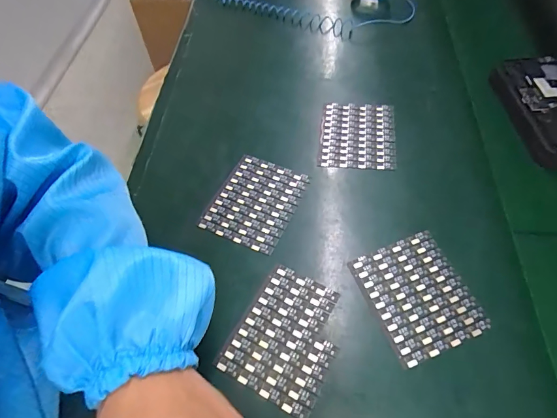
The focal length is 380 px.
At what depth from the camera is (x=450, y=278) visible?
1.049 ft

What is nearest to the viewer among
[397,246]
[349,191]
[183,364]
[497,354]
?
[183,364]

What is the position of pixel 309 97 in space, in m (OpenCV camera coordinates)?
(0.039, -0.140, 0.473)

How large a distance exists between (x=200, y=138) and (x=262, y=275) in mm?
188

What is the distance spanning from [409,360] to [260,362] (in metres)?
0.117

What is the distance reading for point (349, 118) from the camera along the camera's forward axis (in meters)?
0.429

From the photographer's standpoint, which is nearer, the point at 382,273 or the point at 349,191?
the point at 382,273

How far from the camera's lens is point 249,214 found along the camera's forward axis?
376 mm

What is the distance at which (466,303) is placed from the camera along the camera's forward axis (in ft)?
1.007

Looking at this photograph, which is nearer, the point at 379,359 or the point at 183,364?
the point at 183,364

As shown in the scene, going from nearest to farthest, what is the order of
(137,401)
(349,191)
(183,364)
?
(137,401) < (183,364) < (349,191)

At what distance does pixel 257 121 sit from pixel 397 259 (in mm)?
234

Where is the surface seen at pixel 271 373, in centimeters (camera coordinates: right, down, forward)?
(-0.5, 12.7, 29.4)

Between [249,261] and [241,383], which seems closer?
[241,383]

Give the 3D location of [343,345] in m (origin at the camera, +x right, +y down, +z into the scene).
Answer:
(0.052, 0.108, 0.300)

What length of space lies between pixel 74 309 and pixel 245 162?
0.750 feet

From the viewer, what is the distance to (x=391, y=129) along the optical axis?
0.416 m

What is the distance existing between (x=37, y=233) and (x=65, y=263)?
4.1cm

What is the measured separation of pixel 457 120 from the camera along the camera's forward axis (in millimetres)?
399

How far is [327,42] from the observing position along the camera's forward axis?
521 millimetres

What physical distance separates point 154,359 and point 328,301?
0.148 meters

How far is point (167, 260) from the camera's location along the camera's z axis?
25.8 cm

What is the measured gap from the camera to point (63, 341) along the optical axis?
0.740ft
